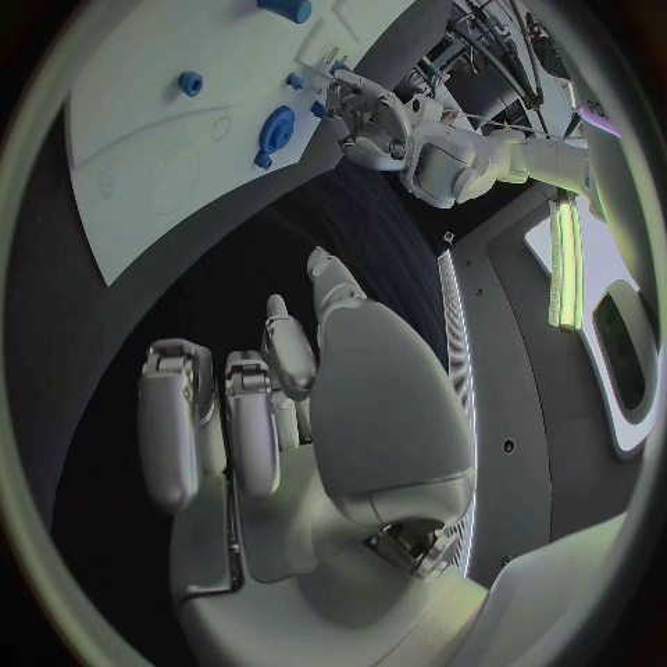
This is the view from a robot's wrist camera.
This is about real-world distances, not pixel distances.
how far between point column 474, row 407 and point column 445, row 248 1.93 m
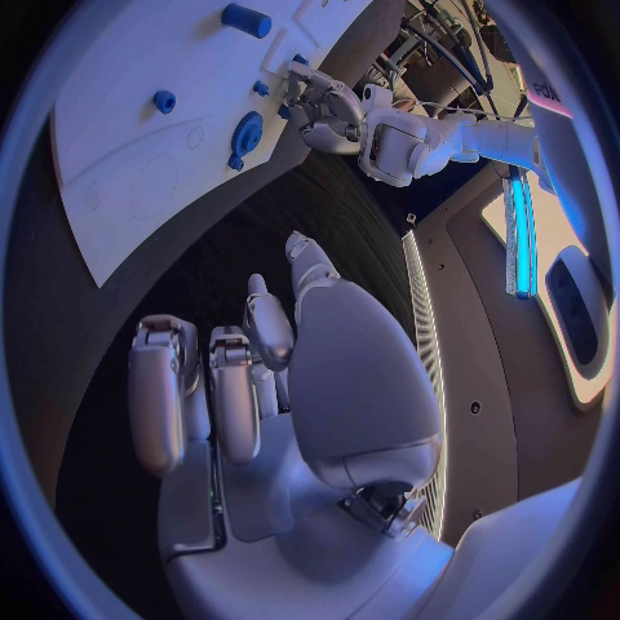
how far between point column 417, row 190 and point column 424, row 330 1.77 m
